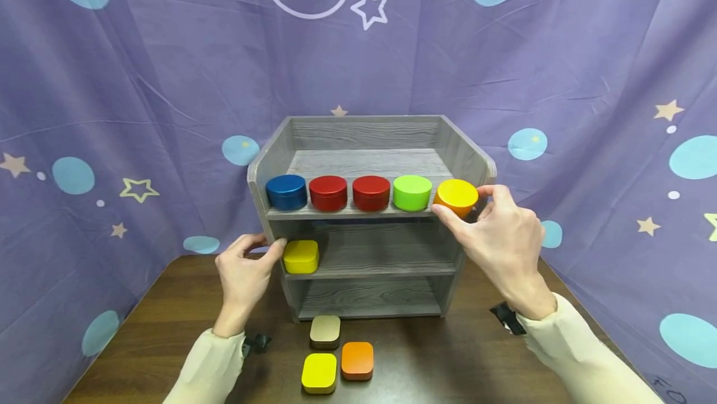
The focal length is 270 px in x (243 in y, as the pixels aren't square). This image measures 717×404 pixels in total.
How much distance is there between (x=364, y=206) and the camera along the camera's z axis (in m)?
0.380

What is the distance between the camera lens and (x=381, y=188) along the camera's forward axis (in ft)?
1.223

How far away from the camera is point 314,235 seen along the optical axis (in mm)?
556

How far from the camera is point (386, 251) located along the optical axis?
20.06 inches

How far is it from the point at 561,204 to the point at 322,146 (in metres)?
0.572

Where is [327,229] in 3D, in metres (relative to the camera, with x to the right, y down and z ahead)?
(-0.082, 0.064, 0.570)

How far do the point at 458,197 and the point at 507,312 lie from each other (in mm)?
180

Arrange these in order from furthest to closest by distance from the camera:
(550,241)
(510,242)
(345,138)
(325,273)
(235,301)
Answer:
(550,241)
(345,138)
(325,273)
(235,301)
(510,242)

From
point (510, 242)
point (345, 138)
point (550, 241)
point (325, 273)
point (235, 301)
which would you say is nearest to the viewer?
point (510, 242)

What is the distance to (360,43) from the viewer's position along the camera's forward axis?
48.7 centimetres

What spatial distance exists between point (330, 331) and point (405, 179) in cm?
34.3

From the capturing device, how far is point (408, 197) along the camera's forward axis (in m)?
0.370

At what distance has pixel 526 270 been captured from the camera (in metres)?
0.298

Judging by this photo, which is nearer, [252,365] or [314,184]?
[314,184]

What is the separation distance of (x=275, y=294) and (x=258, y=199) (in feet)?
1.156

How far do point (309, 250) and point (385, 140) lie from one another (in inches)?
11.79

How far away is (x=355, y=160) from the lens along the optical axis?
53.1cm

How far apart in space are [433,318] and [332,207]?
14.93 inches

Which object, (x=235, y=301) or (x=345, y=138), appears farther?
(x=345, y=138)

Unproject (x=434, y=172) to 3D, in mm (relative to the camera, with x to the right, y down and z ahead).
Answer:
(124, -60, 488)

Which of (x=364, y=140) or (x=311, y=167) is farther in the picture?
(x=364, y=140)

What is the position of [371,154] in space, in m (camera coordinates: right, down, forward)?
(0.011, -0.110, 0.559)

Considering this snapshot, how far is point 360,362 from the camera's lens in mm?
459
